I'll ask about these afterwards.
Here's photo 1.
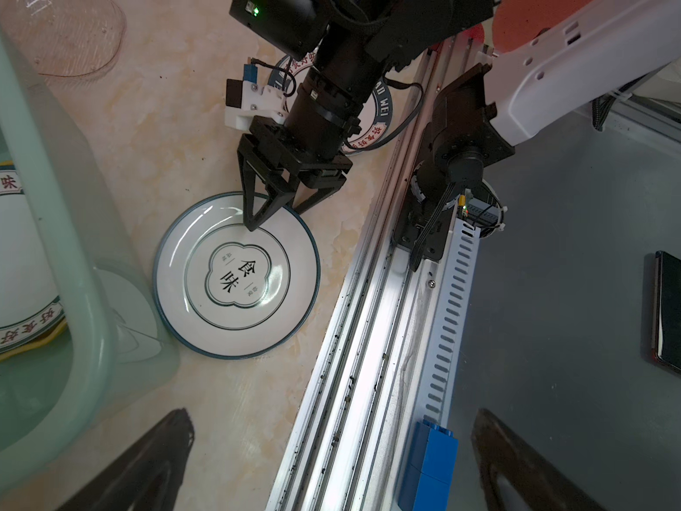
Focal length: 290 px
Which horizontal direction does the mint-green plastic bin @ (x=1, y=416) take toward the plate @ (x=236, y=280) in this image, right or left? right
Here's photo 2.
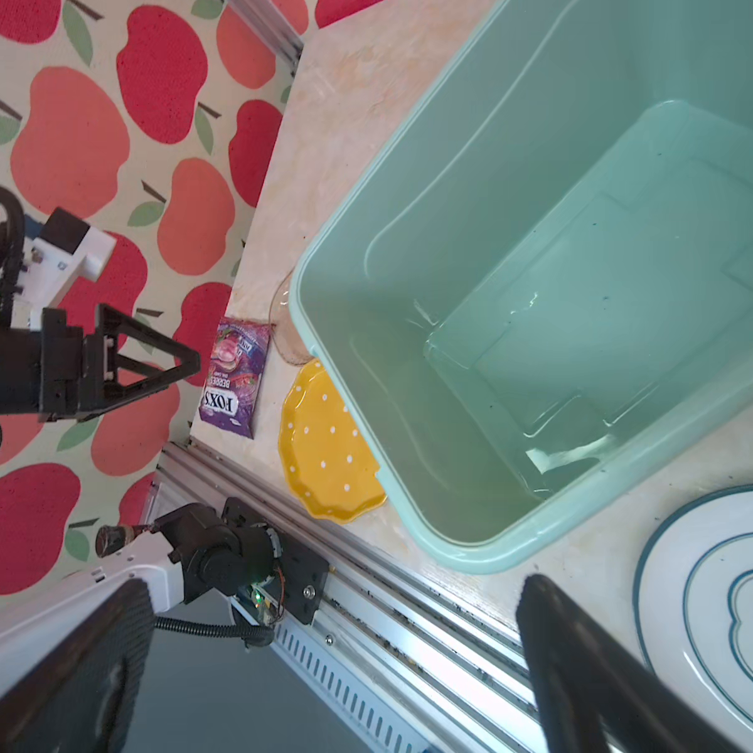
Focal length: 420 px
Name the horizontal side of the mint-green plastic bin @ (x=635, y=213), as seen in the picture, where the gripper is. left
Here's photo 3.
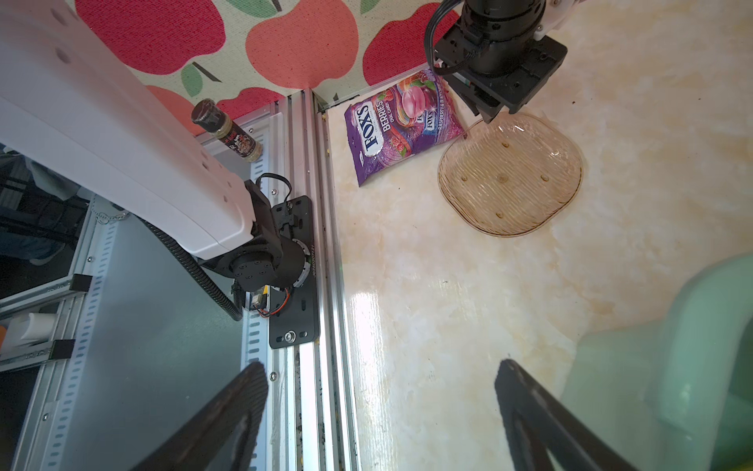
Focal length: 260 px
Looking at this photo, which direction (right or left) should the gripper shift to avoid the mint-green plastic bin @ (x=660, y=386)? left
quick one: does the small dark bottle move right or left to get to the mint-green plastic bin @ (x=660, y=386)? right
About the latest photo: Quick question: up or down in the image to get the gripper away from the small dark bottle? down
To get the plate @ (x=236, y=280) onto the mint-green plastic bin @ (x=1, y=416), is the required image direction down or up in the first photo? down
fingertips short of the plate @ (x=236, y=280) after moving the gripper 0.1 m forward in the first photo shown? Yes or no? Yes
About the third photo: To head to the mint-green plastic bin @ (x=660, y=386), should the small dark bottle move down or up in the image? down
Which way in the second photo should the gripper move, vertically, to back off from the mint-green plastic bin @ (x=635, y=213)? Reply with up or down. down
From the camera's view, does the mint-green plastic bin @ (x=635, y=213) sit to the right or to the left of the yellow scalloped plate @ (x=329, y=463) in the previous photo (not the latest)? right
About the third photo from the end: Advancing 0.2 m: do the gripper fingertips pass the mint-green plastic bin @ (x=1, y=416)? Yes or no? Yes
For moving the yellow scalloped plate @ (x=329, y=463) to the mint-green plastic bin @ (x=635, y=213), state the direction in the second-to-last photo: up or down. up
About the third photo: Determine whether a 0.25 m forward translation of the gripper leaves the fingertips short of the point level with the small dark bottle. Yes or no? Yes
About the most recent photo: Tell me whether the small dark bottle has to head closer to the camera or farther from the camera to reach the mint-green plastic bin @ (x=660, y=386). closer
